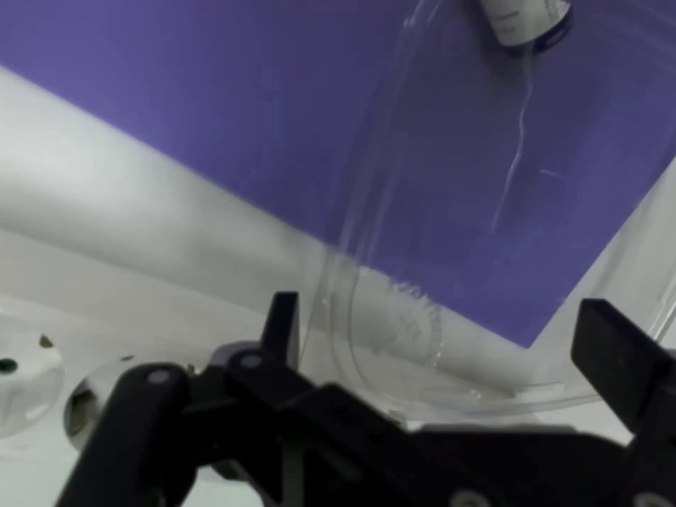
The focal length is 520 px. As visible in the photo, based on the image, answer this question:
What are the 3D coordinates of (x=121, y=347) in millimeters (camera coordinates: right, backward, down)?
(-61, -146, 26)

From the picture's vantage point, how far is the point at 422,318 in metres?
0.236

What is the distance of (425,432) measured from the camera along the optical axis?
0.095 m

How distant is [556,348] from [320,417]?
0.228 metres

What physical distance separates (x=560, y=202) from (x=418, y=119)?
0.289ft

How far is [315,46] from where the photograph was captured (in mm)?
168

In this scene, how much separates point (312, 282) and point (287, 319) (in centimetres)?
6.8

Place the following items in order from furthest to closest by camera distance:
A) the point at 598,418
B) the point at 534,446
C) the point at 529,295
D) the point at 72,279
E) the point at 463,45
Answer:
the point at 598,418 → the point at 529,295 → the point at 463,45 → the point at 72,279 → the point at 534,446

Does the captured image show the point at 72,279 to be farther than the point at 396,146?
No

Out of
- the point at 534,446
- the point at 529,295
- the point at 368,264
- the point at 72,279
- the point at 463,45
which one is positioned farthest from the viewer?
the point at 529,295

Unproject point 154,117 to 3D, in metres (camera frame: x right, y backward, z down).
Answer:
(-0.056, -0.159, -0.042)

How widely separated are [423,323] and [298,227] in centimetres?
8.1

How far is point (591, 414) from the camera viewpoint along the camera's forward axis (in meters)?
0.322

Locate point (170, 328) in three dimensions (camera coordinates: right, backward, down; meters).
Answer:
(-0.050, -0.156, 0.023)

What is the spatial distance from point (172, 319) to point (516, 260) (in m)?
0.158

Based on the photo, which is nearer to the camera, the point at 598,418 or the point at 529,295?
the point at 529,295

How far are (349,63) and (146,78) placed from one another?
0.065 m

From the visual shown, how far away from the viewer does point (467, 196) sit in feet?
0.709

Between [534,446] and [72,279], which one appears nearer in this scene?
[534,446]

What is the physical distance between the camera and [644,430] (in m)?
0.088

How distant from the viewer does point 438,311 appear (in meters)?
0.238

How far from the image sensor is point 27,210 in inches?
6.21

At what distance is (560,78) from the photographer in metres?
0.208
